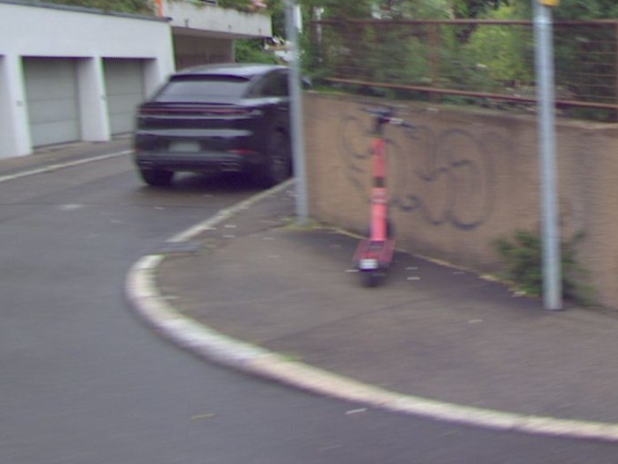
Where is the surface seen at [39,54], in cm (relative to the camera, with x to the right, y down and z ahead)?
(-573, -370, 1928)

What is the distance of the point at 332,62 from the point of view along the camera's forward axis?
8.95 m

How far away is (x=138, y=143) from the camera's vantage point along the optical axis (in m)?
12.0

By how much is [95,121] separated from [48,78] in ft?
5.47

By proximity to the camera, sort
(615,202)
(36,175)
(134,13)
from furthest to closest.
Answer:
1. (134,13)
2. (36,175)
3. (615,202)

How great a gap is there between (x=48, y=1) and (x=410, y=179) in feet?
49.4

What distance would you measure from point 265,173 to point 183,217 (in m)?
2.27

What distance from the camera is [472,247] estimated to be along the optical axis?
23.1 ft

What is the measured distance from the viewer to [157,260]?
7690mm

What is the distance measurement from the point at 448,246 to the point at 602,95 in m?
1.79

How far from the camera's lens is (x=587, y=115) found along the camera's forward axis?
673 cm

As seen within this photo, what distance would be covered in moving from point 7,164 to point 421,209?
11.4 metres

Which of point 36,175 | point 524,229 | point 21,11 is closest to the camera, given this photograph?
point 524,229

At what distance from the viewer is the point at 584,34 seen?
6013 mm

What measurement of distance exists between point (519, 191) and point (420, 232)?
1297 millimetres

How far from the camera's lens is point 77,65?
21316 mm

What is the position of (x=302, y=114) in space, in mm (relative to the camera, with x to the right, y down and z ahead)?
(-54, -1148, 8925)

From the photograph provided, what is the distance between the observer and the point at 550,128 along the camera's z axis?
6052 mm

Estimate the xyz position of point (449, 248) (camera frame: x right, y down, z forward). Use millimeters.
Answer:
(1185, 140, 7279)

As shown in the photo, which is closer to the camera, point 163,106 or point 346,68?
point 346,68

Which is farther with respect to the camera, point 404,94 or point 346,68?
point 346,68

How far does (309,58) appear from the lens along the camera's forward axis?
8.88 metres

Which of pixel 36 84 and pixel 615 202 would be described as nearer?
pixel 615 202
